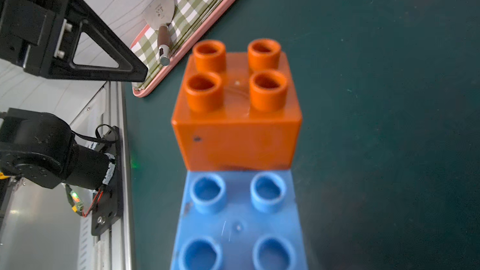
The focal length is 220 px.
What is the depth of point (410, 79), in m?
0.187
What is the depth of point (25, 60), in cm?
17.3
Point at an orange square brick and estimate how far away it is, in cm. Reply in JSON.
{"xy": [236, 120], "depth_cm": 6.7}
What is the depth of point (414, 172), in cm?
16.2
